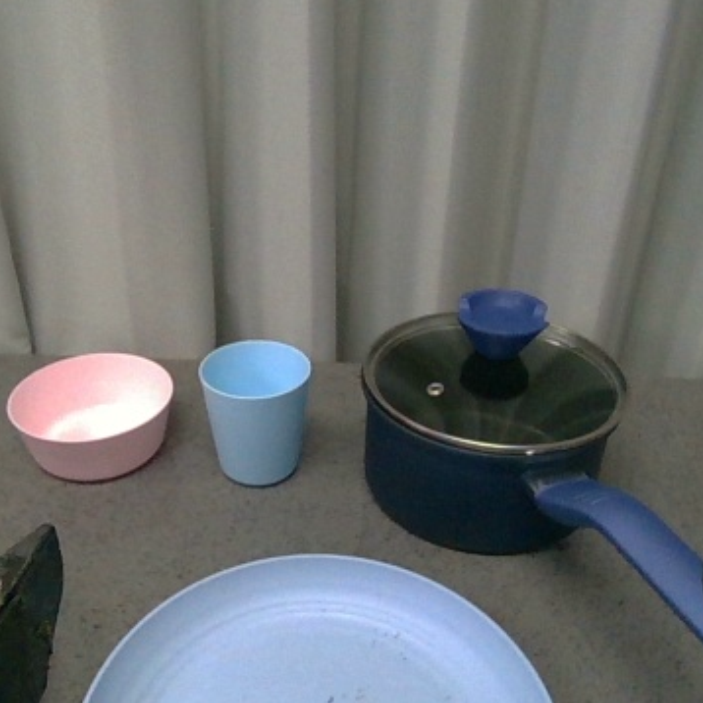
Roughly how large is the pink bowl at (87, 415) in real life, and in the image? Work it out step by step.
Real span ~ 11.4 cm
Edge pixels: (8, 417), (165, 417)
Span in pixels = 165 - 8 = 157 px
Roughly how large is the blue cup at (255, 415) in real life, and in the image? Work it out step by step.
Real span ~ 10.6 cm
Edge pixels: (255, 340), (255, 486)
Span in pixels = 486 - 340 = 146 px
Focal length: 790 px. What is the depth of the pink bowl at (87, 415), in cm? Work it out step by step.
Distance from the camera = focal length * real span / span in pixels = 790 * 11.4 / 157 = 57.4 cm
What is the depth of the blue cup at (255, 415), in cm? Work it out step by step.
Distance from the camera = focal length * real span / span in pixels = 790 * 10.6 / 146 = 57.4 cm
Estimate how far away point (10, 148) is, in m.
0.641
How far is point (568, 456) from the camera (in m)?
0.455
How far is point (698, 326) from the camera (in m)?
0.697
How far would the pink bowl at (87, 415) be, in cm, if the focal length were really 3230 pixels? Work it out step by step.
Distance from the camera = focal length * real span / span in pixels = 3230 * 11.4 / 157 = 234.5 cm
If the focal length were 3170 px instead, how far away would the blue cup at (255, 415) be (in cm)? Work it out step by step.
Distance from the camera = focal length * real span / span in pixels = 3170 * 10.6 / 146 = 230.2 cm
